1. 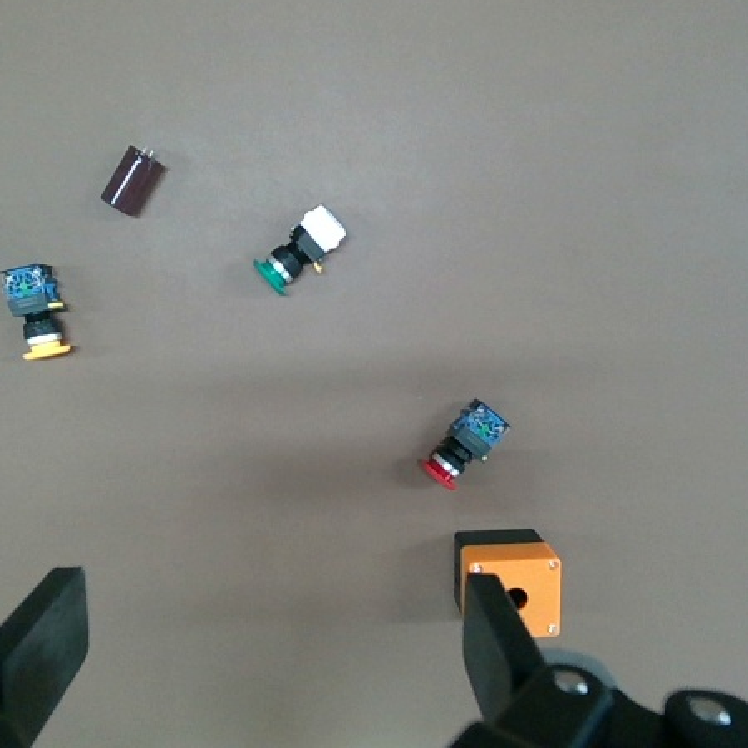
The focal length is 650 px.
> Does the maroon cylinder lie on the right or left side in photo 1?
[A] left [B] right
A
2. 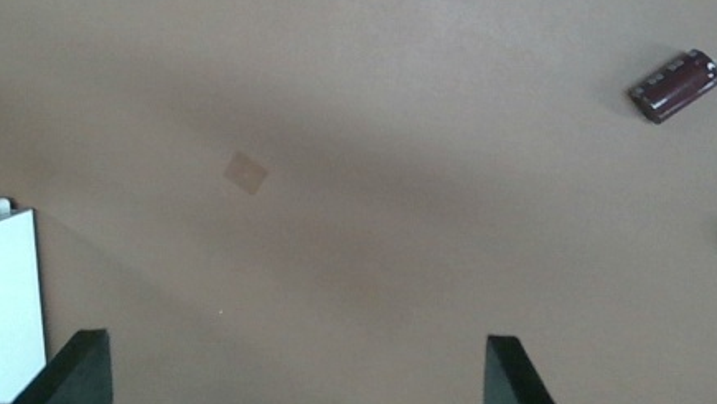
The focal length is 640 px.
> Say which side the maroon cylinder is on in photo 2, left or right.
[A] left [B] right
B
